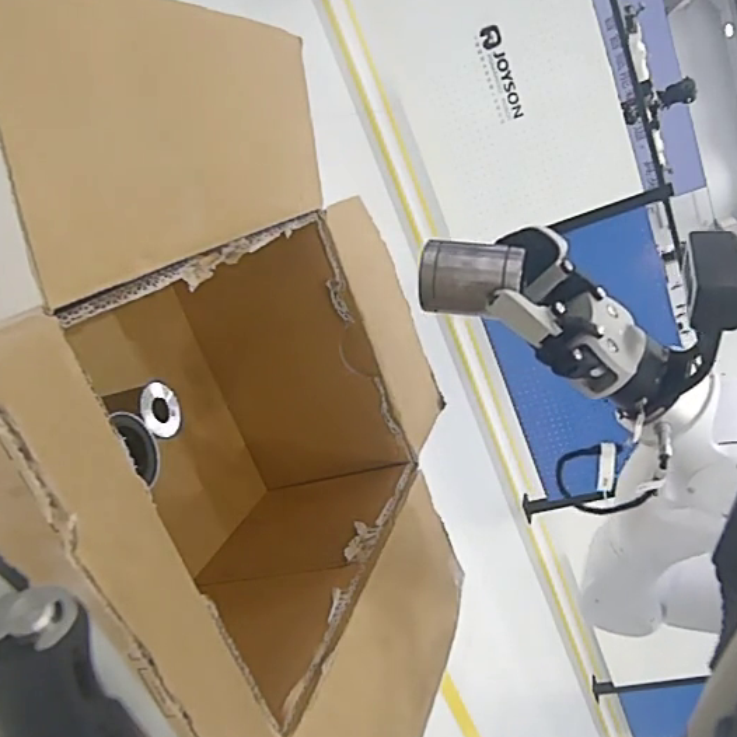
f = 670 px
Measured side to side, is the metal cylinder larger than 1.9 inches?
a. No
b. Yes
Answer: b. Yes
